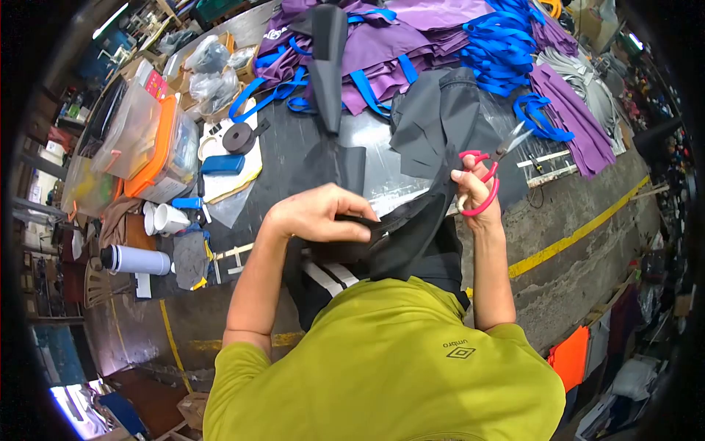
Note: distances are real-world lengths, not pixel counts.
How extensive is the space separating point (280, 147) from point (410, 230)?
0.434 m

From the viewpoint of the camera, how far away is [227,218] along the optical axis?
1.865 ft

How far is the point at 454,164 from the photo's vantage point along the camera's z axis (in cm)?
32.6

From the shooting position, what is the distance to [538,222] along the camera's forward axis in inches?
48.28

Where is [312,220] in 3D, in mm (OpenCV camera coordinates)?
(-60, -7, 297)

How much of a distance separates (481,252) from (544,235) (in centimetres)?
140.3

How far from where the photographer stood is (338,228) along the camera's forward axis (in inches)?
12.09

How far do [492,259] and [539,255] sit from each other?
1.314m

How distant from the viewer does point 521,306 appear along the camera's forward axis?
3.731 ft

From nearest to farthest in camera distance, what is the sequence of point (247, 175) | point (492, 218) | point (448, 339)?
1. point (448, 339)
2. point (492, 218)
3. point (247, 175)

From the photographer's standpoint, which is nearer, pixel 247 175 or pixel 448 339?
pixel 448 339

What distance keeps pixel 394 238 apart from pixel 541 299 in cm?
148.2

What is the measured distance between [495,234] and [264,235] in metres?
0.370

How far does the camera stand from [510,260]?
4.042ft

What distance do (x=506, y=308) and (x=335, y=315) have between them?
325 millimetres

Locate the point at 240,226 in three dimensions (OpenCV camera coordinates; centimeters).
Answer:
(-32.2, 0.1, 56.2)

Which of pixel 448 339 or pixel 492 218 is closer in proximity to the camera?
pixel 448 339

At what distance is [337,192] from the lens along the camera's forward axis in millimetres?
306

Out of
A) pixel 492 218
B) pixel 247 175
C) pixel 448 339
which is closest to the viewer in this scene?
pixel 448 339

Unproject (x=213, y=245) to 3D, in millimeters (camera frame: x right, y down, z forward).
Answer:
(-419, 56, 560)

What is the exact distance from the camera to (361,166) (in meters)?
0.533

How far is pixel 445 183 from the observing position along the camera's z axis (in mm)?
335
